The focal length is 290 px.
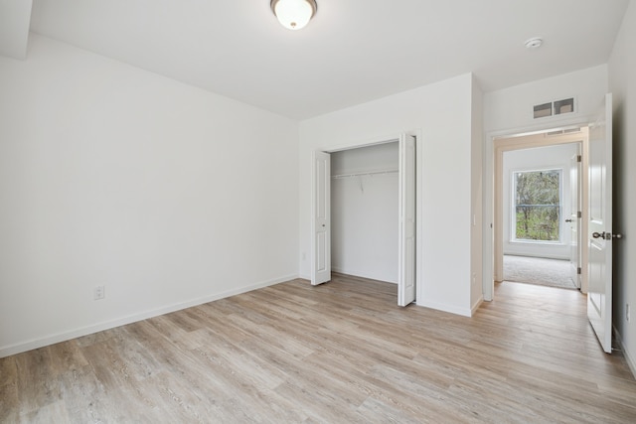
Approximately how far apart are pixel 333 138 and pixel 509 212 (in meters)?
5.86

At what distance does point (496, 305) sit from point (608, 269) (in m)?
1.47

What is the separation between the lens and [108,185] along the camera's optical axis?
2.88 m

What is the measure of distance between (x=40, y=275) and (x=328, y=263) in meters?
3.38

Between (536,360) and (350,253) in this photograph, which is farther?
(350,253)

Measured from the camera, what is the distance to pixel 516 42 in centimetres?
259

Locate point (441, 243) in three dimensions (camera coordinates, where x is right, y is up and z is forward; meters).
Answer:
(1.45, -0.37, 3.41)

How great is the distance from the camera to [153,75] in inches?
126

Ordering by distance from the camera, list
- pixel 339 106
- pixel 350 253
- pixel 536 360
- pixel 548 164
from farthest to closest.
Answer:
pixel 548 164, pixel 350 253, pixel 339 106, pixel 536 360

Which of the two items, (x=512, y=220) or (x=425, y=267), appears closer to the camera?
(x=425, y=267)

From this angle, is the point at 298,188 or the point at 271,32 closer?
the point at 271,32

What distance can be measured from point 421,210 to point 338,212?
193 centimetres

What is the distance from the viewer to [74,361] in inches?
89.9

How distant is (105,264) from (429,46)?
146 inches

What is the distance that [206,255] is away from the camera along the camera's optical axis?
3.69 meters

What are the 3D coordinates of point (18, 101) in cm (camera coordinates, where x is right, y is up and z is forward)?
(-248, 91, 242)

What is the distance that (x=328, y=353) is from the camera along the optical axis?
7.97ft

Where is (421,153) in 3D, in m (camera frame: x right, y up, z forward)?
(1.26, 0.71, 3.54)

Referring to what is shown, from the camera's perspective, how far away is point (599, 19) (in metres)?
2.28

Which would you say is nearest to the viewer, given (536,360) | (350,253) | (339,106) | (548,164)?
(536,360)

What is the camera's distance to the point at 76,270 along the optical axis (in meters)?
2.69

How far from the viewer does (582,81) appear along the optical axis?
10.2 ft

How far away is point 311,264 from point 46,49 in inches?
149
